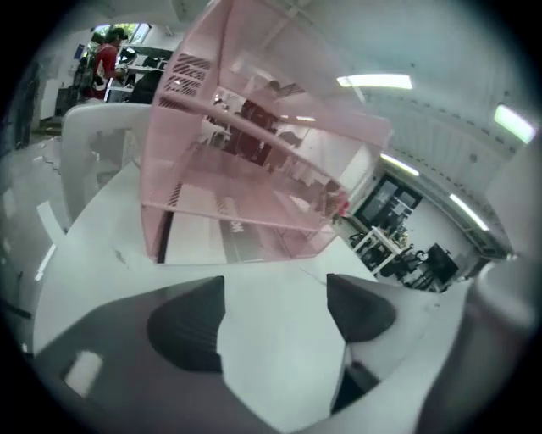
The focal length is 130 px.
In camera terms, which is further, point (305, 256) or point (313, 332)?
point (305, 256)

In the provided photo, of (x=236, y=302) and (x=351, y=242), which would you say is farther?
(x=351, y=242)

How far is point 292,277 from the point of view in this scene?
209mm

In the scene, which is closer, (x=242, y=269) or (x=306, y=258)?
(x=242, y=269)

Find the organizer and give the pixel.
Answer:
(254, 169)

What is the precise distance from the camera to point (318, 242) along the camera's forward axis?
0.916 feet

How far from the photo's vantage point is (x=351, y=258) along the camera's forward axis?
15.42 inches

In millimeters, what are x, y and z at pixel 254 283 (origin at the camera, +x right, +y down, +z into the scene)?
(-27, 93, 166)

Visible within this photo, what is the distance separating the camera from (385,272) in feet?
5.335

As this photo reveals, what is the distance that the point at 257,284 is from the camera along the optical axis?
16.7cm

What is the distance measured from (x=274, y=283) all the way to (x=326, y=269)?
154 mm

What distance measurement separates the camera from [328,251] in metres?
0.347

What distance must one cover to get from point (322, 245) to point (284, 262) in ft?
0.366

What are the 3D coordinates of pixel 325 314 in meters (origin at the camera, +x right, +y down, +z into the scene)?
(0.086, 0.163, 0.174)

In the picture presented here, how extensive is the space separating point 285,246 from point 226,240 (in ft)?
0.399

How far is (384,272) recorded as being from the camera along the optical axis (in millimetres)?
1652

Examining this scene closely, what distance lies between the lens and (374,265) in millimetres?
1969

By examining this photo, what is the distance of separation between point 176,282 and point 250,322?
0.094 m
